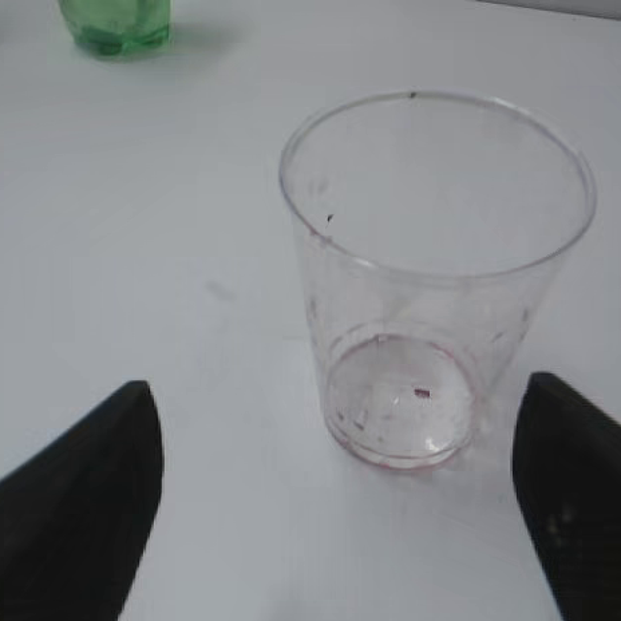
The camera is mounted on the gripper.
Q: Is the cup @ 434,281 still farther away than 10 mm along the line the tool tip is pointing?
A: yes
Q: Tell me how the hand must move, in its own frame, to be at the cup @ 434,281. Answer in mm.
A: right by 19 mm, then up by 22 mm, then forward by 20 mm
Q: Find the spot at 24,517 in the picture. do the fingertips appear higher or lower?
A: higher
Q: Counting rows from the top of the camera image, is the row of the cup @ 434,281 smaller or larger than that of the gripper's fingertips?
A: smaller
